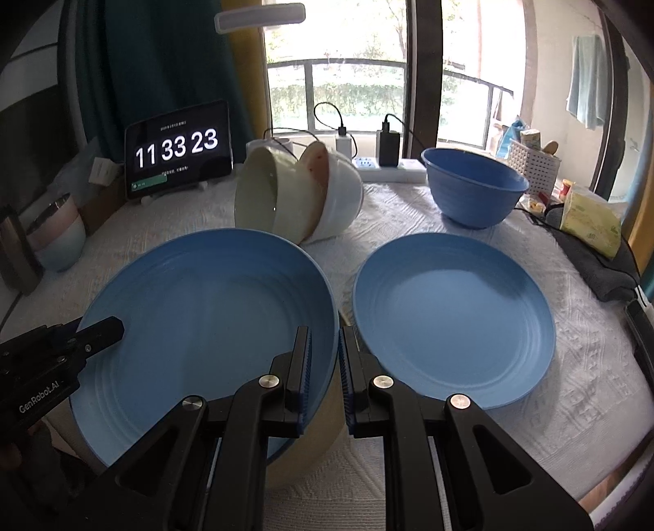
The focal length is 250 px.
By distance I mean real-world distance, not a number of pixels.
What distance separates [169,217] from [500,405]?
0.48 metres

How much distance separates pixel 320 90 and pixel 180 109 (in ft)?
5.21

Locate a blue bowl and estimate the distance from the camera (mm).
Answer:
[474, 188], 241 mm

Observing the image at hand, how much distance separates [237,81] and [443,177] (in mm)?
418

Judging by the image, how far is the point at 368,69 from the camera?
1.43 metres

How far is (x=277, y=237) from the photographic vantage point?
0.18 metres

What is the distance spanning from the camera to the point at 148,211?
1.260 feet

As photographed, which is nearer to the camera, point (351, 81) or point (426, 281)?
point (426, 281)

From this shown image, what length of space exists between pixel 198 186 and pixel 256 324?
15.32 inches

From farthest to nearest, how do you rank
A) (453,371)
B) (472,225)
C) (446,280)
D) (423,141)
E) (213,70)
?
(423,141) > (213,70) > (472,225) > (446,280) > (453,371)

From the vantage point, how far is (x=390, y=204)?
14.44 inches

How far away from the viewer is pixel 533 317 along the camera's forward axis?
0.17 meters

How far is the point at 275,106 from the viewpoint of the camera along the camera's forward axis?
1678mm

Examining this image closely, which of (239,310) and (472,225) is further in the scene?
(472,225)

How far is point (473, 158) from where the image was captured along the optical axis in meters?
0.34

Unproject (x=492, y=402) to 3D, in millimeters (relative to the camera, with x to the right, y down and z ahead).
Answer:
(110, 88, 119)

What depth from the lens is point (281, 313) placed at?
16.7 centimetres

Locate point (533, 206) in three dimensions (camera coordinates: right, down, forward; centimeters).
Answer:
(38.2, -11.1, 32.8)
